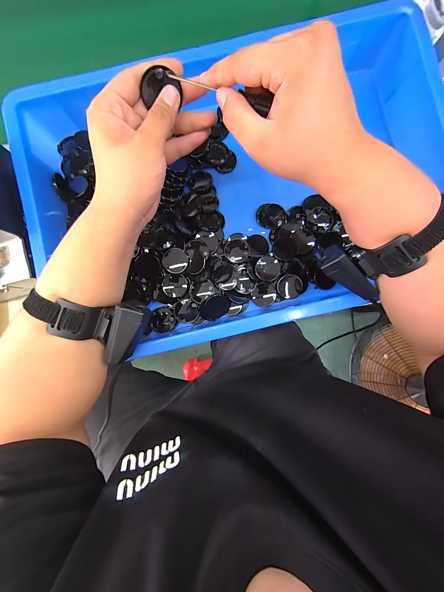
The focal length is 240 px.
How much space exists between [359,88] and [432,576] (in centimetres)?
58.7

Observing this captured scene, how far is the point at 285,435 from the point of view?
23.5 centimetres

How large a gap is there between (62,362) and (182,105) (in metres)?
0.28

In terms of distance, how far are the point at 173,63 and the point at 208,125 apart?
0.06m

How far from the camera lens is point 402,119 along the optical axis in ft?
1.18

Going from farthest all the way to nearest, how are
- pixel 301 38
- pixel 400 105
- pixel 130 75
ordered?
1. pixel 400 105
2. pixel 130 75
3. pixel 301 38

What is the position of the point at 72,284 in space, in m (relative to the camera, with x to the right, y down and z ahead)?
(-0.140, -0.011, 0.223)

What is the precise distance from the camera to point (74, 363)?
0.24 metres

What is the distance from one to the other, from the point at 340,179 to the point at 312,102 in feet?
0.20

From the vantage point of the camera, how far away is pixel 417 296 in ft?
0.77

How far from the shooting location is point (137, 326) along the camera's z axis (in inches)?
9.80

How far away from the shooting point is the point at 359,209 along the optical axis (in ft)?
0.68

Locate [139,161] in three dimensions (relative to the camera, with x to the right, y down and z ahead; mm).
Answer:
(-73, -118, 209)

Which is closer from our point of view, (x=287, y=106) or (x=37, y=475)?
(x=287, y=106)

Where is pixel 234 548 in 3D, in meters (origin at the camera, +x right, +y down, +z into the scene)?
(0.009, 0.178, 0.168)

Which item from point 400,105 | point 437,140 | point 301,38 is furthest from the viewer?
point 400,105

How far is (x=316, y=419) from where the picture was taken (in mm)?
236

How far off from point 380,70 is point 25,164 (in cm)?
53.5

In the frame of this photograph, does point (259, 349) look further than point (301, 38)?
Yes

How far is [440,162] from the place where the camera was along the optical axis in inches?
12.61

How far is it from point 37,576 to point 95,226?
0.867ft

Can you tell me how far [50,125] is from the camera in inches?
14.27

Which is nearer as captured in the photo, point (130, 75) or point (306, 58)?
point (306, 58)
